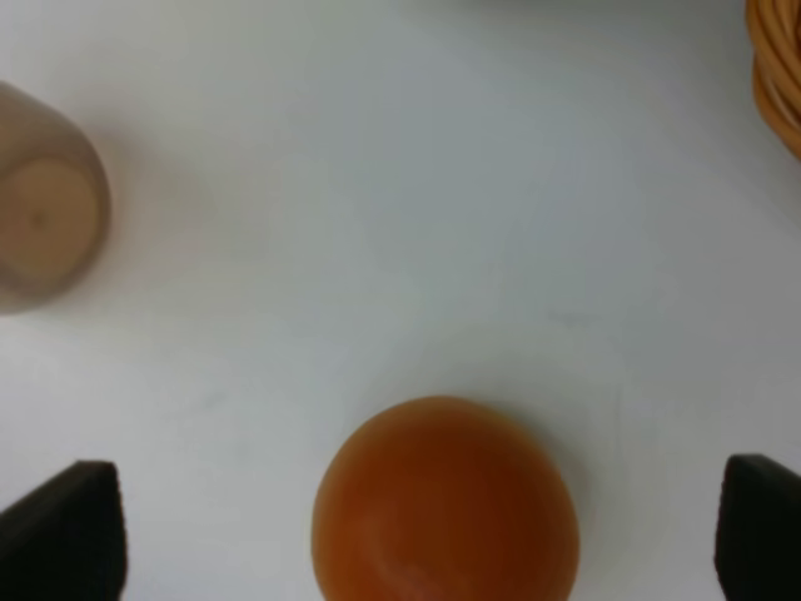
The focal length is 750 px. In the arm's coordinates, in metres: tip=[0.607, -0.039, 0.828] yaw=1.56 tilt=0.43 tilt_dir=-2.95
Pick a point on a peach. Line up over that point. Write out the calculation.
Peach: pixel (444, 500)
Where the gripper would land: (443, 440)
Offset right in the picture ≈ 0.001 m
Offset up in the picture ≈ -0.012 m
Picture right, in the arm's axes = (cos(yaw), sin(yaw)) = (cos(1.56), sin(1.56)) = (0.011, 1.000)
Picture up, in the arm's axes = (-sin(yaw), cos(yaw)) = (-1.000, 0.011)
Move = offset right × picture right + offset up × picture up = 0.001 × (0.011, 1.000) + (-0.012) × (-1.000, 0.011) = (0.012, 0.001) m
Target = tip + move = (0.607, -0.039) + (0.012, 0.001) = (0.619, -0.038) m
Distance to move = √(0.012² + 0.001²) = 0.012 m
Lined up already (within 0.02 m)? 0.012 < 0.02, so yes
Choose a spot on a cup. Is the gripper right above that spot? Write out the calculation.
Cup: pixel (44, 214)
Where the gripper would land: (443, 440)
Offset right in the picture ≈ -0.102 m
Offset up in the picture ≈ 0.057 m
Picture right, in the arm's axes = (cos(yaw), sin(yaw)) = (cos(1.56), sin(1.56)) = (0.011, 1.000)
Picture up, in the arm's axes = (-sin(yaw), cos(yaw)) = (-1.000, 0.011)
Move = offset right × picture right + offset up × picture up = -0.102 × (0.011, 1.000) + 0.057 × (-1.000, 0.011) = (-0.058, -0.101) m
Target = tip + move = (0.607, -0.039) + (-0.058, -0.101) = (0.549, -0.140) m
Distance to move = √((-0.058)² + (-0.101)²) = 0.116 m
Lined up (within 0.02 m)? 0.116 ≥ 0.02, so no
